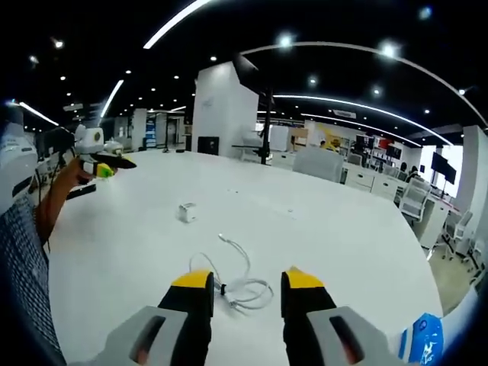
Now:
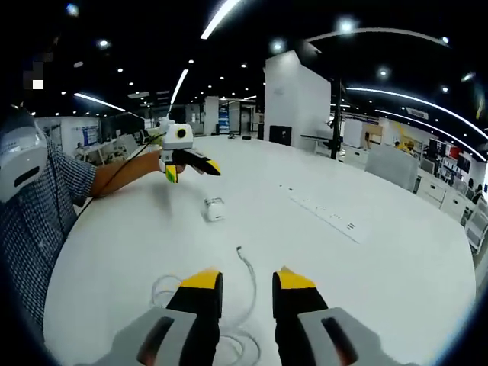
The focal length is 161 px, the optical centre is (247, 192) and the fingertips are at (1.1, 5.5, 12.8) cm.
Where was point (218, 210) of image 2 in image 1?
[192, 212]
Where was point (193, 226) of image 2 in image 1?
[175, 228]
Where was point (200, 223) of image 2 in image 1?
[178, 224]
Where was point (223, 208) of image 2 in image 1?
[195, 210]
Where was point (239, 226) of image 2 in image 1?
[212, 222]
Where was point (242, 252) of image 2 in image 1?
[225, 236]
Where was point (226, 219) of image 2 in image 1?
[199, 219]
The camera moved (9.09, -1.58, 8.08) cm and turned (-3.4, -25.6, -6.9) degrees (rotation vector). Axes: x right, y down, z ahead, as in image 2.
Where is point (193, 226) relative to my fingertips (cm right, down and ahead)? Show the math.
Same point in image 1: (175, 228)
Lens distortion: too large to triangulate
Estimated depth ≈ 28.0 cm
Right of the camera ≈ -9.9 cm
Down from the camera ≈ 6.4 cm
From the fingertips = (right, down, depth) - fingertips = (-9.9, 6.4, 28.0) - (1.1, 5.5, 12.8) = (-11.0, 0.9, 15.2) cm
If I closed now, would that point be between the fingertips? no
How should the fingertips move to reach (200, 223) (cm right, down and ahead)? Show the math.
Same point in image 1: (178, 224)
Lens distortion: small
Corrected for the turn = (178, 224) rotated by (3.4, 25.6, 6.9) degrees = (251, 208)
Shift in x = 251 - 200 = 51 px
Pixels from centre = 251 - 247 = 4 px
Depth = (focal length × move right - pixels from centre × move ahead) / shift = (161 × 9.09 - 4 × 8.08) / 51 = (1463.49 - 32.32) / 51 = 1431.17 / 51 = 28.1 cm
Right of the camera ≈ -8.5 cm
Down from the camera ≈ 5.7 cm
From the fingertips = (right, down, depth) - fingertips = (-8.5, 5.7, 28.1) - (1.1, 5.5, 12.8) = (-9.6, 0.2, 15.3) cm
If I closed now, would that point be between the fingertips? no
